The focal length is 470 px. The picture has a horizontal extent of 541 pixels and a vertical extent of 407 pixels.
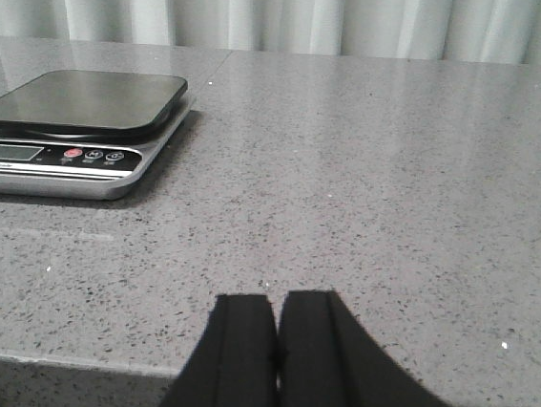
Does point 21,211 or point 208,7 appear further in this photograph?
point 208,7

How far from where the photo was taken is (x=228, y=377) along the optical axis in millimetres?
75

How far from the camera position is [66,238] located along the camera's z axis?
0.905 feet

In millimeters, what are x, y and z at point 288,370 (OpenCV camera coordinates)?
(3, 28, 79)

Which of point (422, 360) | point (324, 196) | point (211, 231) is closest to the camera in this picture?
point (422, 360)

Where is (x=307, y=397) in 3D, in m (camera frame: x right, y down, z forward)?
(0.006, 0.030, 0.073)

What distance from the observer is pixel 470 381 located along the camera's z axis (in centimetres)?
19.6

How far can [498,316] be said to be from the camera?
0.757ft

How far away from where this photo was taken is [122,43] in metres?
0.77

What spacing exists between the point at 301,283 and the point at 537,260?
0.14 m

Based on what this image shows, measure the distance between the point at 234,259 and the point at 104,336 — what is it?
0.263 feet

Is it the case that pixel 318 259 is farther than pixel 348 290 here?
Yes

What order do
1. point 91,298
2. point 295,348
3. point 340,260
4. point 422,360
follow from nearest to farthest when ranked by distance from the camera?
point 295,348 < point 422,360 < point 91,298 < point 340,260

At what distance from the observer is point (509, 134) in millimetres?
452

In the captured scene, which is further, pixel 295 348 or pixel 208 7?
pixel 208 7

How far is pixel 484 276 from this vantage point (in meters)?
0.26

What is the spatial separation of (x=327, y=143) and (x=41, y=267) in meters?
0.26

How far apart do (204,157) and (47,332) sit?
7.96 inches

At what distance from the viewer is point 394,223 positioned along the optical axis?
30.2 cm

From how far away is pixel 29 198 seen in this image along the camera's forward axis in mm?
314

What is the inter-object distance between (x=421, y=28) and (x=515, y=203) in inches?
18.61

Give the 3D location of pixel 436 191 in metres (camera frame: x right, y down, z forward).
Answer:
(0.120, -0.009, 0.343)

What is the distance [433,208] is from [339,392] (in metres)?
0.27
